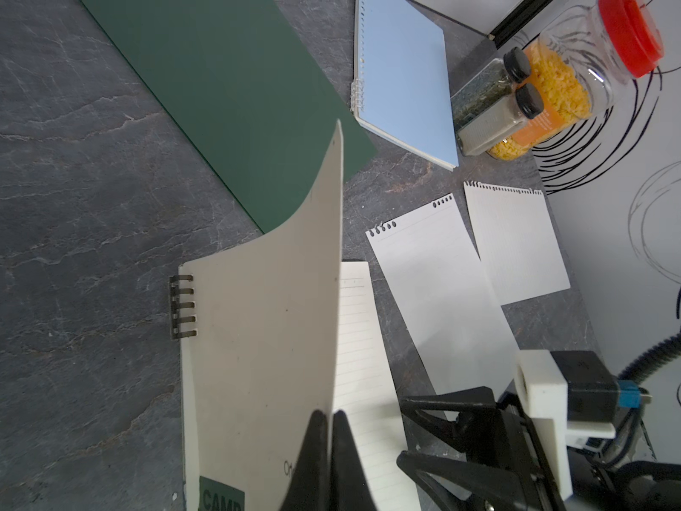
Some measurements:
* **viewer distance to the surface at (153, 379):** 19.3 centimetres
* **lens-to-surface at (610, 296) distance:** 58.1 centimetres
* **distance camera to the surface at (447, 475):** 20.7 centimetres
* **the surface at (600, 120) camera range:** 56.9 centimetres
